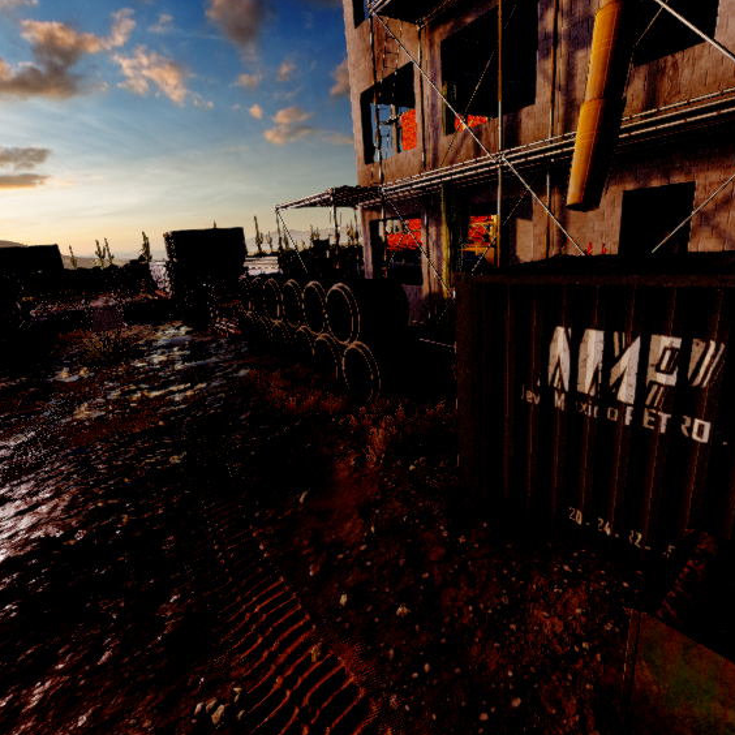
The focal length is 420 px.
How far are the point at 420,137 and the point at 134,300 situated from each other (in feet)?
92.3

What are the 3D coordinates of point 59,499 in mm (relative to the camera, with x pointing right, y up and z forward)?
(-4100, -1756, 5653)

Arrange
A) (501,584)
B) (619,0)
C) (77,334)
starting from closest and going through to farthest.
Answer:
(501,584) → (619,0) → (77,334)

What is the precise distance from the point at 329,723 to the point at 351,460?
347 cm

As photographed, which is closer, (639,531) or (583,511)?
(639,531)

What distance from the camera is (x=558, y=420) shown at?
377 cm

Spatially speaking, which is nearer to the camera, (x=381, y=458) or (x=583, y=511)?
(x=583, y=511)

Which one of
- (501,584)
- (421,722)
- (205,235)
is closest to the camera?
(421,722)

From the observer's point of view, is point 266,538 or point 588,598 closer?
point 588,598

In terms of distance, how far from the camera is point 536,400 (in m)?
3.87

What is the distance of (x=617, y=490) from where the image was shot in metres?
3.54

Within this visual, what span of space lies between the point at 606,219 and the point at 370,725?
880cm

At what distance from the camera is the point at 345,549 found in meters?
4.37

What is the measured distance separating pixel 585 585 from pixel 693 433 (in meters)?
1.52

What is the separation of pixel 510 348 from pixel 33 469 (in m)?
7.38

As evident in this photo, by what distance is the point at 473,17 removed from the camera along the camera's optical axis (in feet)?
31.2

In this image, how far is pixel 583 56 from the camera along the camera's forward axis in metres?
7.74

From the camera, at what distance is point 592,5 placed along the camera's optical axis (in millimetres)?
7424

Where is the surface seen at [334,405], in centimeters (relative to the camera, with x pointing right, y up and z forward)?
(-60, -70, 768)

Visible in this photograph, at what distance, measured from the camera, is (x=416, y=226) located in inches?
1809

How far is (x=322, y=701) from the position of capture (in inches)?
112

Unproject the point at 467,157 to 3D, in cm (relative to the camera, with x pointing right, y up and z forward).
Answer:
(257, 541, 1057)

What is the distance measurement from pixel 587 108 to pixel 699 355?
3564 mm
